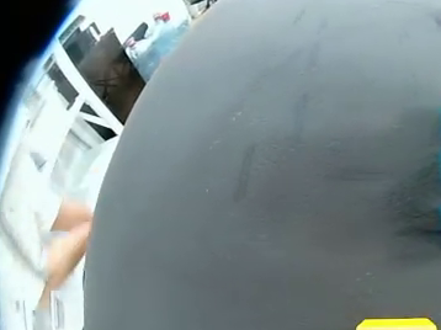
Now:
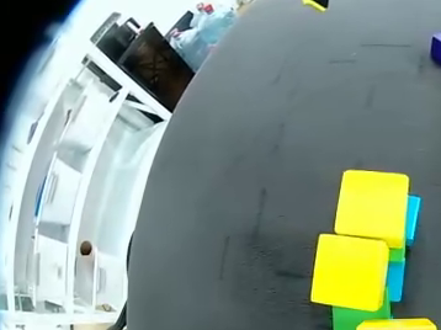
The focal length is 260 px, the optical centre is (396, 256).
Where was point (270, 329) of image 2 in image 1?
[322, 252]
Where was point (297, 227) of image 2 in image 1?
[351, 128]
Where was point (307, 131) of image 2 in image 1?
[344, 53]
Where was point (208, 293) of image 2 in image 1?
[214, 225]
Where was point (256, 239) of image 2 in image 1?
[294, 144]
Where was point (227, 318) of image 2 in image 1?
[246, 253]
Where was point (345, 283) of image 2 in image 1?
out of view
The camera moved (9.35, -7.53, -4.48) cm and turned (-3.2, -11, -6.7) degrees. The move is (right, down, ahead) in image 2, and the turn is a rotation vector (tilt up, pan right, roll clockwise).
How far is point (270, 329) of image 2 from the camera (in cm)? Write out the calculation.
In image 1: (322, 252)
Lens distortion: too large to triangulate
Estimated depth ≈ 19.5 cm
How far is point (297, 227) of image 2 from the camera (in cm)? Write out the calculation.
In image 1: (351, 128)
Lens distortion: too large to triangulate
Estimated depth ≈ 20.5 cm
